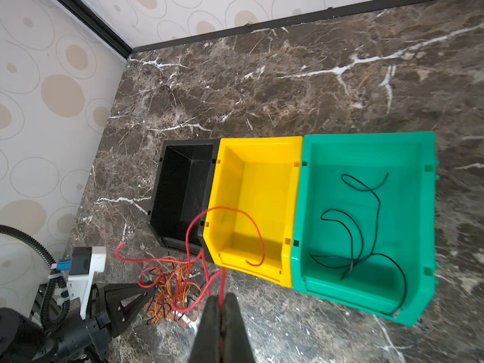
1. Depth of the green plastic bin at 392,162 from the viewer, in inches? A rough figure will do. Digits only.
10
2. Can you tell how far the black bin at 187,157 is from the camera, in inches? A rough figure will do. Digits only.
17
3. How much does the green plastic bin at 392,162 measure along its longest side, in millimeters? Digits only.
183
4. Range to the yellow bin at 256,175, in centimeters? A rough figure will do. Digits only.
36
